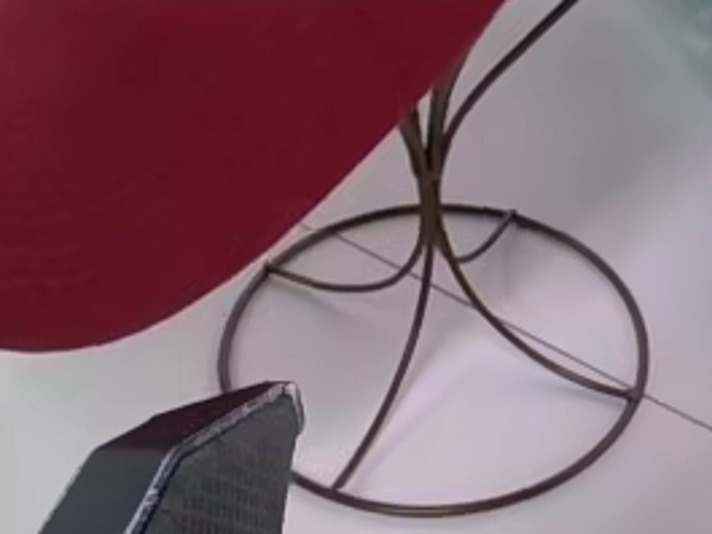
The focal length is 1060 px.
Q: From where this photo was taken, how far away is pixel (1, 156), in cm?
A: 21.4 centimetres.
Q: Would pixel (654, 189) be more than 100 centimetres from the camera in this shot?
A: No.
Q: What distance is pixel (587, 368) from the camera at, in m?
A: 0.379 metres.
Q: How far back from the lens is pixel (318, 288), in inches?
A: 16.3 inches.
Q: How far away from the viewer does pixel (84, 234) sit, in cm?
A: 20.3 centimetres.
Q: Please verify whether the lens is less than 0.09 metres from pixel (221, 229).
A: No.
